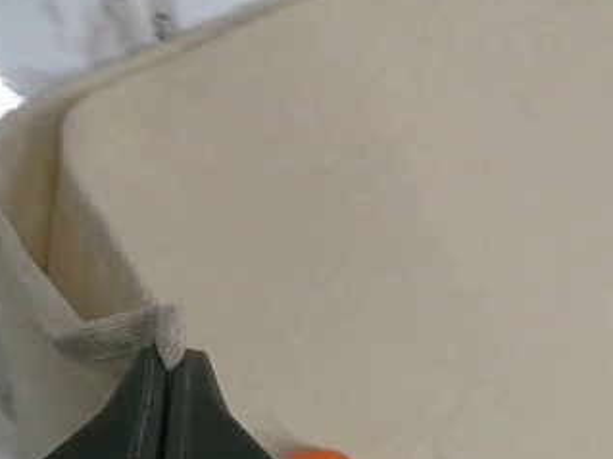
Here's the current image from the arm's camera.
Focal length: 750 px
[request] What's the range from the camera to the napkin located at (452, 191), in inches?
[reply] 12.9 inches.
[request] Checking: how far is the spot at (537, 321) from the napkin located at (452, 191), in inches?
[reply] 3.1 inches.
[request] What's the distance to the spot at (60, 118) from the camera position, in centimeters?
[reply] 25.2 centimeters.
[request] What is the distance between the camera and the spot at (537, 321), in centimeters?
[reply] 35.7 centimeters.
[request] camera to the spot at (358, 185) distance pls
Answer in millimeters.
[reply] 308 millimeters.
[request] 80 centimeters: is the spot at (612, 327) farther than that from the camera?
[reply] Nope.
